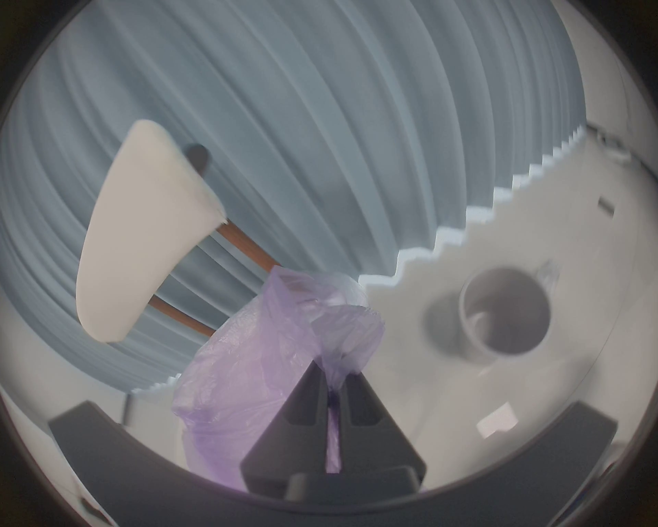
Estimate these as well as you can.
> If I'm looking through this camera, how far away is the spot at pixel [299, 157], in inches?
~16 inches
> camera to the spot at pixel [369, 164] distance pls
Give it in inches.
~19 inches
> Looking at this photo, what's the depth of the spot at pixel [458, 377], in inches?
~16 inches
> How much distance separates the camera from the spot at pixel [448, 230], in inches?
~27 inches
> How far apart, point to point, are the spot at pixel [299, 157] and the spot at pixel [458, 377], in inches?
~30 inches
